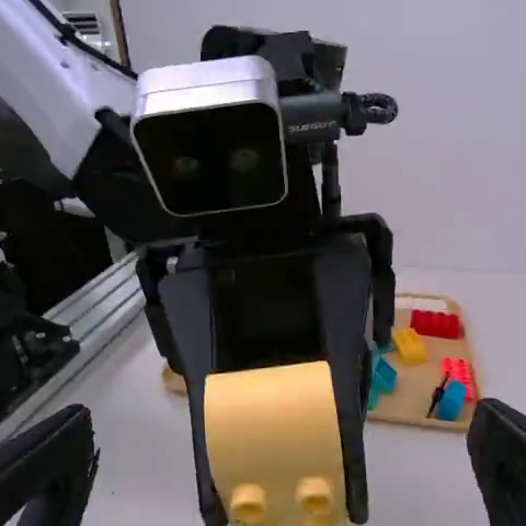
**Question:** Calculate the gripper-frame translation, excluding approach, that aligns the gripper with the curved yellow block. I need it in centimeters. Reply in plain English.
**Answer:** 0.3 cm left and 0.6 cm down to line up with the curved yellow block.

